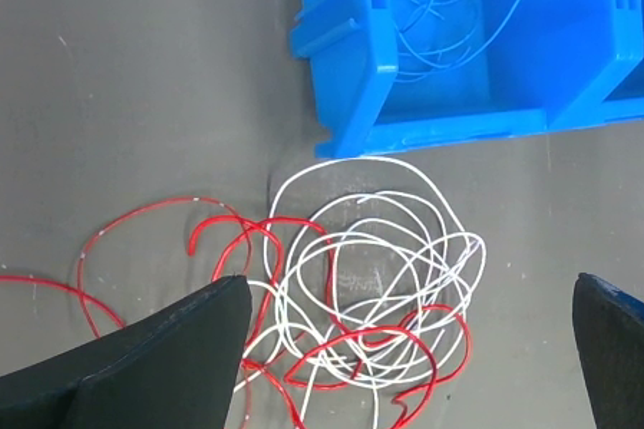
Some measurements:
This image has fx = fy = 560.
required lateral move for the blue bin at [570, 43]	right
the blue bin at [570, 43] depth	32 cm
